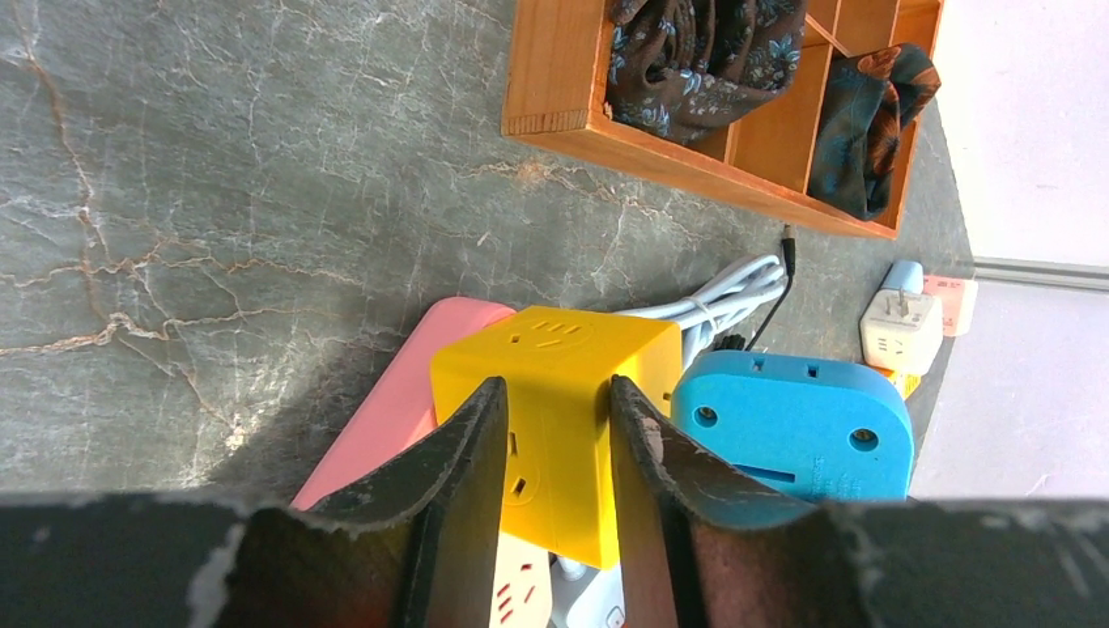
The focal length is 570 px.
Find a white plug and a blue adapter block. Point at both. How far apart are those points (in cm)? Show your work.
White plug: at (903, 319), depth ≈ 51.8 cm
Blue adapter block: at (798, 418), depth ≈ 13.3 cm
Offset across the image ≈ 25.9 cm
Depth offset = 51.8 − 13.3 = 38.5 cm
Total distance = √(offset across the image² + depth offset²) = √(25.9² + 38.5²) = 46.4 cm
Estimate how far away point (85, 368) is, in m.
0.15
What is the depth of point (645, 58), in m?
0.18
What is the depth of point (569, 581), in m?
0.27
